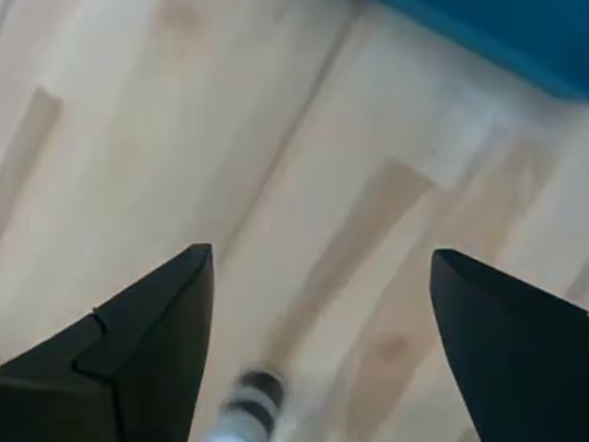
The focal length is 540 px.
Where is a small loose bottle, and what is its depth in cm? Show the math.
Location: (242, 427)
Opposite edges: (219, 414), (271, 440)
Span in pixels = √((271 − 219)² + (440 − 414)²) = 58 px
Real span ≈ 3.1 cm
Depth = focal length × real span ÷ span in pixels = 540 × 3.1 ÷ 58 = 28.9 cm
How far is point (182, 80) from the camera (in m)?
0.342
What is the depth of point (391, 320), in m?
0.329
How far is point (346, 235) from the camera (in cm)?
33.0
